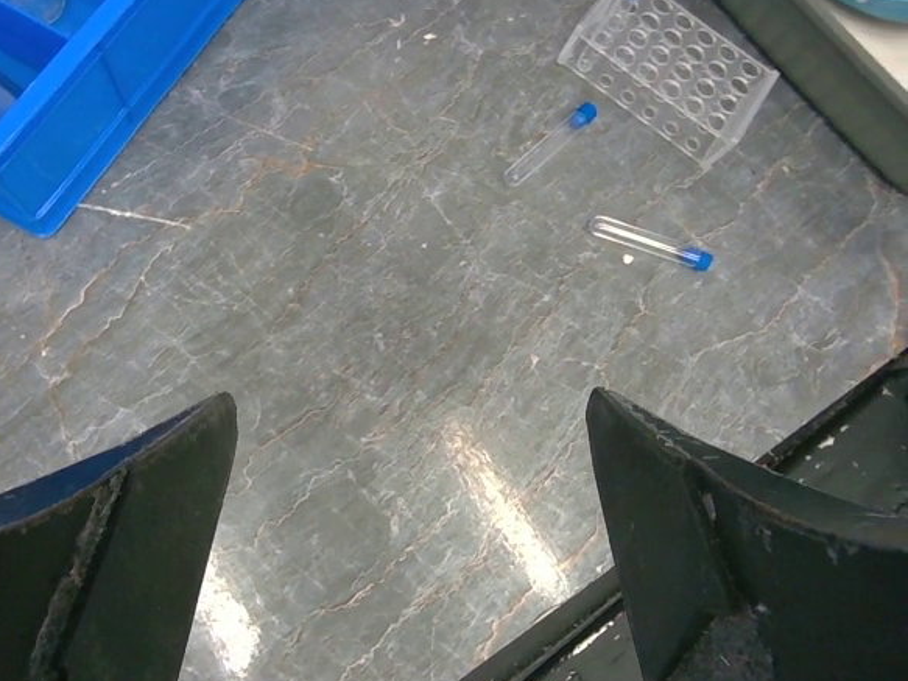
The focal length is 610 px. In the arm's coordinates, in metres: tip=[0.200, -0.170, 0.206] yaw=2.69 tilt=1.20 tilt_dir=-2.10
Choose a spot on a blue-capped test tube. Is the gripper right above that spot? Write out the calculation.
Blue-capped test tube: pixel (608, 228)
Where the gripper would land: (353, 473)
Gap right in the picture ≈ 0.164 m
Gap up in the picture ≈ 0.159 m
Picture right, in the arm's axes = (cos(yaw), sin(yaw)) = (cos(2.69), sin(2.69)) = (-0.900, 0.436)
Picture up, in the arm's axes = (-sin(yaw), cos(yaw)) = (-0.436, -0.900)
Move = gap right * picture right + gap up * picture up = 0.164 * (-0.900, 0.436) + 0.159 * (-0.436, -0.900) = (-0.217, -0.072) m
Target = tip + move = (0.200, -0.170) + (-0.217, -0.072) = (-0.017, -0.242) m
Length of the move = sqrt((-0.217)^2 + (-0.072)^2) = 0.229 m
Lined up (within 0.02 m)? 0.229 >= 0.02, so no
